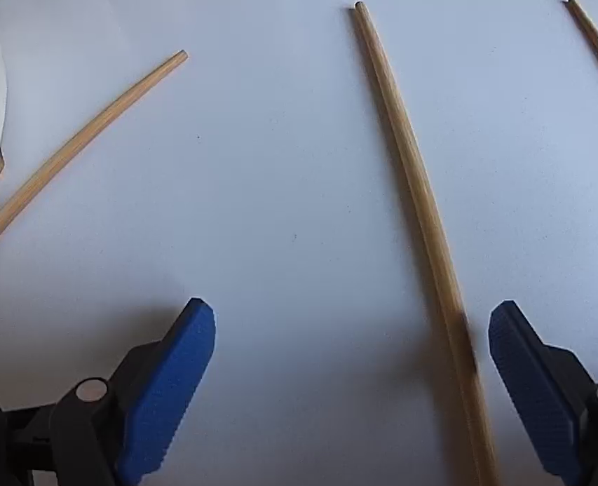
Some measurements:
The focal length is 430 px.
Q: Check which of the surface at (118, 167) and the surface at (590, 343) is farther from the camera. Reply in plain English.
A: That's the surface at (118, 167).
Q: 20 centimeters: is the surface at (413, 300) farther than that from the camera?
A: no
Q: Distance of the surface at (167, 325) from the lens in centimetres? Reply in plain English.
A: 13.5 centimeters or so.
